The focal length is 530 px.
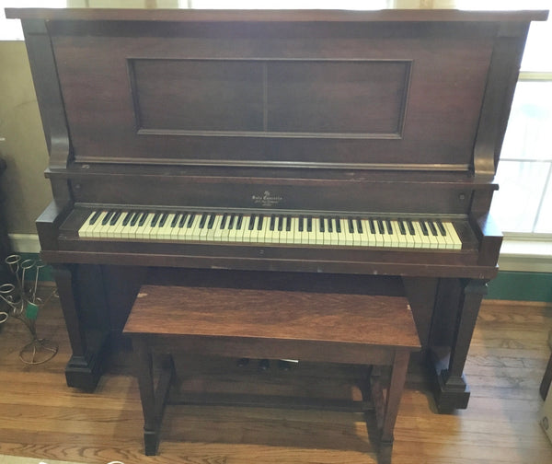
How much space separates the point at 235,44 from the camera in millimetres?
1555

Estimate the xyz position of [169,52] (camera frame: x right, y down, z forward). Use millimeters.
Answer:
(-319, -539, 1577)

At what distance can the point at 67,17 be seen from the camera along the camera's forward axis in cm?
149

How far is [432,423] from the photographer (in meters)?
1.92

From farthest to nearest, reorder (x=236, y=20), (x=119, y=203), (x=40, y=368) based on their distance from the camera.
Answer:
(x=40, y=368)
(x=119, y=203)
(x=236, y=20)

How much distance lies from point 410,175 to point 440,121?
19 cm

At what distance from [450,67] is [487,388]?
126cm

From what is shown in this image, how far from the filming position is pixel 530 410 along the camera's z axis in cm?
198

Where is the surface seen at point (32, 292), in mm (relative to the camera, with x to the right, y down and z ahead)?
(-1185, 293, 2561)

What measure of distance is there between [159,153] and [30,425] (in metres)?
1.09

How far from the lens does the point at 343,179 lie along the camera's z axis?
164 centimetres

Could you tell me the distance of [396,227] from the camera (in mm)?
1657

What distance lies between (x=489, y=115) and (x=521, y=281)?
1.18 m

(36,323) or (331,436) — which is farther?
(36,323)

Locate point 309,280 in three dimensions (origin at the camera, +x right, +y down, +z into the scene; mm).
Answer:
(111, 159, 1731)

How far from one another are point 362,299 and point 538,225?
1.29 meters

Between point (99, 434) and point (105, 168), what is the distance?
94 centimetres

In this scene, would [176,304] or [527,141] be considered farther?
[527,141]

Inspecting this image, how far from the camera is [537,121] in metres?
2.27

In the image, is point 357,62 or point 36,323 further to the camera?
point 36,323

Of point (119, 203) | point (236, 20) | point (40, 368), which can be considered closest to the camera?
point (236, 20)

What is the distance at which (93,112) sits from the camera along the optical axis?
1672 mm

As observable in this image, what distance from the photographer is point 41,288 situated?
2613 millimetres
